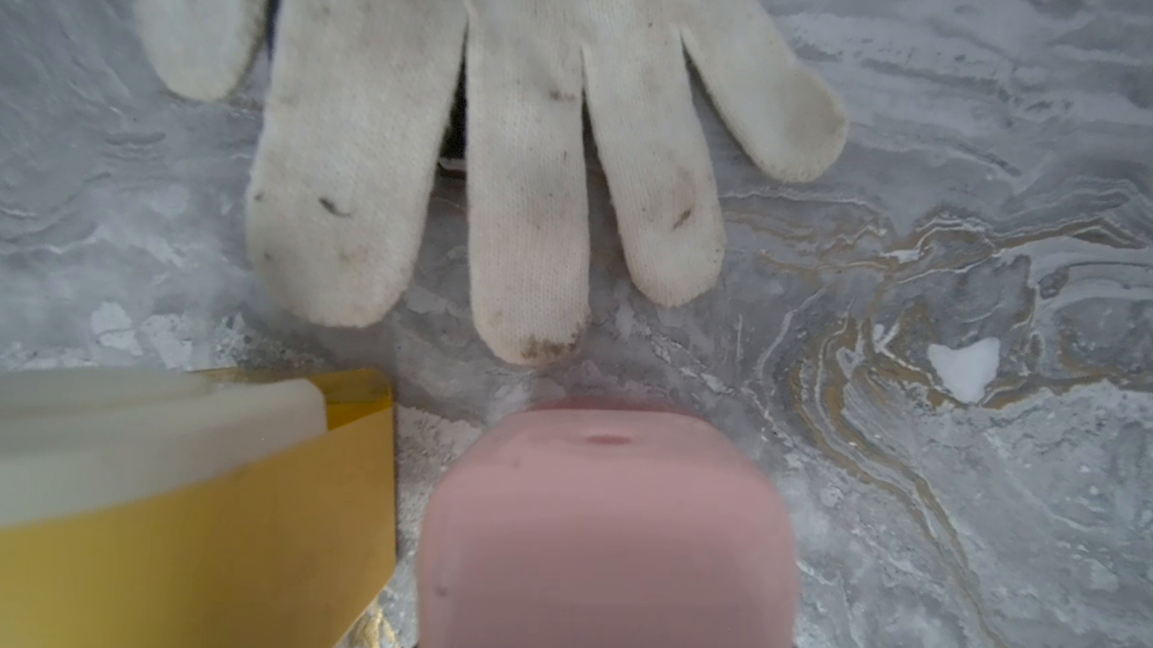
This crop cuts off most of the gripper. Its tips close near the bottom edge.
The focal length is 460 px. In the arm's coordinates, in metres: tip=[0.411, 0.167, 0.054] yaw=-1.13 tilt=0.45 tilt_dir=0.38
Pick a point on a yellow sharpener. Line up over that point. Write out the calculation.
Yellow sharpener: at (169, 570)
Where the gripper would land: (604, 544)
Gap right in the image ≈ -0.063 m
Gap up in the image ≈ 0.024 m (measured in the arm's xy plane; from this camera angle, the point appears below the landing spot)
Image right, in the arm's axes = (cos(yaw), sin(yaw)) = (cos(-1.13), sin(-1.13)) = (0.427, -0.904)
Image up, in the arm's axes = (-sin(yaw), cos(yaw)) = (0.904, 0.427)
Move = gap right × image right + gap up × image up = -0.063 × (0.427, -0.904) + 0.024 × (0.904, 0.427) = (-0.005, 0.067) m
Target = tip + move = (0.411, 0.167) + (-0.005, 0.067) = (0.406, 0.234) m
Length of the move = √((-0.005)² + 0.067²) = 0.067 m
Already lined up (within 0.02 m)? 0.067 ≥ 0.02, so no
